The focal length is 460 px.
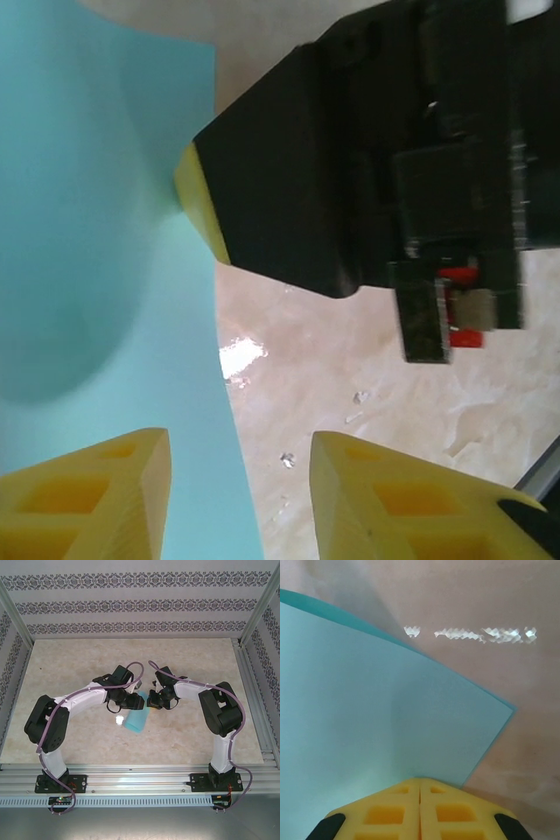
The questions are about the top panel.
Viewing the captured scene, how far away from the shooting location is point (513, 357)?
301mm

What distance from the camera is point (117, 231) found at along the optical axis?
0.479ft

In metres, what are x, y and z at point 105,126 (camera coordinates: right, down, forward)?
(-0.055, -0.048, 0.140)

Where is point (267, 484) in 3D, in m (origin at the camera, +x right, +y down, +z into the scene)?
(-0.005, 0.088, 0.197)

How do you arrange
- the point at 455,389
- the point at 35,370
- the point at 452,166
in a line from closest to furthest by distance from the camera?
the point at 452,166
the point at 35,370
the point at 455,389

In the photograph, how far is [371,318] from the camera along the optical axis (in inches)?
8.70

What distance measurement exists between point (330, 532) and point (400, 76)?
83 millimetres

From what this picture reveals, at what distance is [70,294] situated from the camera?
0.458ft

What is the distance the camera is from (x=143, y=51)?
0.144 m

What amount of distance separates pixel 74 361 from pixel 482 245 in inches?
4.83

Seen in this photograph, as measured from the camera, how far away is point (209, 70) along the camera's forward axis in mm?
158

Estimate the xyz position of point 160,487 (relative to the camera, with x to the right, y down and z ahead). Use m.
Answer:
(-0.022, 0.037, 0.081)

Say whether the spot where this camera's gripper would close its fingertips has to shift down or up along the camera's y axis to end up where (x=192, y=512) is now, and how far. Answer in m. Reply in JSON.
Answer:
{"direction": "down", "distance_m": 0.056}

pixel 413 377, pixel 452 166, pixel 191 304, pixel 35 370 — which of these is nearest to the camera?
pixel 452 166

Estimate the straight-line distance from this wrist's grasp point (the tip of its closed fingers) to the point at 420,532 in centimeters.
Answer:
4.3

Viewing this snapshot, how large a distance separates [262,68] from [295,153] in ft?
0.282

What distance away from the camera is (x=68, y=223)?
13.7 centimetres

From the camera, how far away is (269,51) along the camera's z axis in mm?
171

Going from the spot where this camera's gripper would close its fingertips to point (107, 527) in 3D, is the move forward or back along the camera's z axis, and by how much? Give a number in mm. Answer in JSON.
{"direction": "back", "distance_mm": 38}

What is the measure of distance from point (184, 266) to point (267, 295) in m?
0.038

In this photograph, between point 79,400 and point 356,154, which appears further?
point 79,400

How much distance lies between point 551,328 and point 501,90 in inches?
11.78

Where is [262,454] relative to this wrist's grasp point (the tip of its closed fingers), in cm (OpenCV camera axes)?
(0.0, 3.8, 10.0)

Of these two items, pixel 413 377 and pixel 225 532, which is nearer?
pixel 225 532

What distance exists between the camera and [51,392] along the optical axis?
0.140 metres
